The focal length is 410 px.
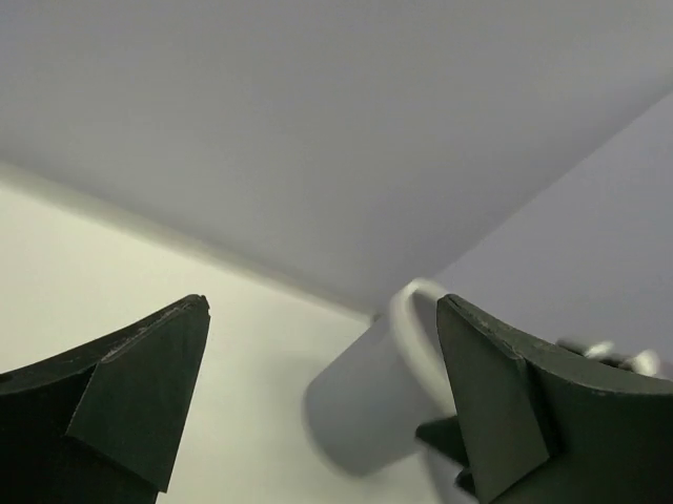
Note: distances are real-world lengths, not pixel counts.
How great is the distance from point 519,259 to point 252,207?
1.952ft

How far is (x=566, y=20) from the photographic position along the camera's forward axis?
65.3 centimetres

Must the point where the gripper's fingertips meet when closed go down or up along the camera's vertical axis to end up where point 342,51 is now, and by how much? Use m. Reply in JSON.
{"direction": "up", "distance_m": 0.325}

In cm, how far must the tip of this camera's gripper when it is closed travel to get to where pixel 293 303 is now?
75.2

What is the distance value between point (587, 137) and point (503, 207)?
217 millimetres

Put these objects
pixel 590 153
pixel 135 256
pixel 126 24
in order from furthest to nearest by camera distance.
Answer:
pixel 590 153 > pixel 135 256 > pixel 126 24

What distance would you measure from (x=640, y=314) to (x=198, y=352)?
0.82 m

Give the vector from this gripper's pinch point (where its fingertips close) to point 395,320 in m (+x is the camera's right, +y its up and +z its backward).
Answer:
(0.088, -0.076, -0.453)

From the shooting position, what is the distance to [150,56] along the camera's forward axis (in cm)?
56.0

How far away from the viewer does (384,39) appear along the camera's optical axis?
611 mm

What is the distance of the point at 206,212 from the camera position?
774 millimetres

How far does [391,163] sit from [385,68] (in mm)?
184

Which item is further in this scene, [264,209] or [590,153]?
[590,153]

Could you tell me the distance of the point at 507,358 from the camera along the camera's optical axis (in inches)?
3.50

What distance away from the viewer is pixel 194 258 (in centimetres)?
76.4

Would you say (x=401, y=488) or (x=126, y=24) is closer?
(x=126, y=24)

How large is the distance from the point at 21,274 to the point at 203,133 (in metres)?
0.32

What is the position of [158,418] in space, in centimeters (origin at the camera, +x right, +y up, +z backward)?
(-4.9, -4.3, -11.0)

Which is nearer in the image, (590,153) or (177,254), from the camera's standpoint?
(177,254)

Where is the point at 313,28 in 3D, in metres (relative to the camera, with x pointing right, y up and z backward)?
(-0.036, 0.325, -0.580)

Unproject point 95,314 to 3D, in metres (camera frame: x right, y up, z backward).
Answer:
(-0.331, -0.077, -0.553)

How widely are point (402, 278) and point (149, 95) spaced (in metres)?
0.70

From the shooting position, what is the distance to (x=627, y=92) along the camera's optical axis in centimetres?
78.4

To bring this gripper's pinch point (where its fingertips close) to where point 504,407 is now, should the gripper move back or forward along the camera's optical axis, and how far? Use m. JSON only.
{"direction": "back", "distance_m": 0.058}

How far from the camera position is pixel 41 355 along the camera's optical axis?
47.3 cm

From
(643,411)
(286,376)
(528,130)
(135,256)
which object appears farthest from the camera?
(528,130)

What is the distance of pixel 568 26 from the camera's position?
66.1 cm
